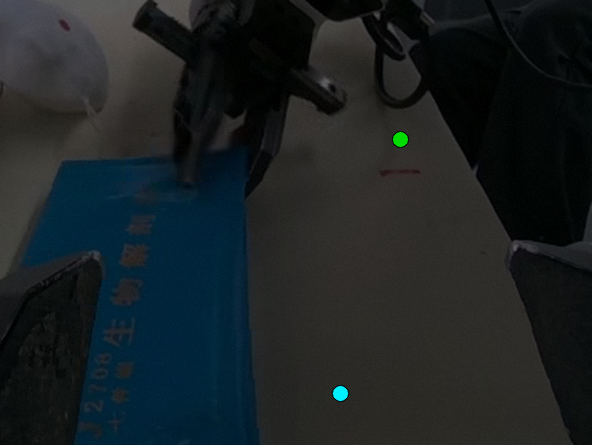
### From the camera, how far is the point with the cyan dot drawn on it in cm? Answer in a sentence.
Seen from the camera, the point with the cyan dot drawn on it lies at a depth of 20.1 cm.

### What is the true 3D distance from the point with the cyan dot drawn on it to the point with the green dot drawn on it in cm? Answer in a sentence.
The actual distance between the point with the cyan dot drawn on it and the point with the green dot drawn on it is close to 16.1 cm.

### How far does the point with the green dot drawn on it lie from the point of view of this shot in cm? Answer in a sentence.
Relative to the camera, the point with the green dot drawn on it sits at a depth of 32.1 cm.

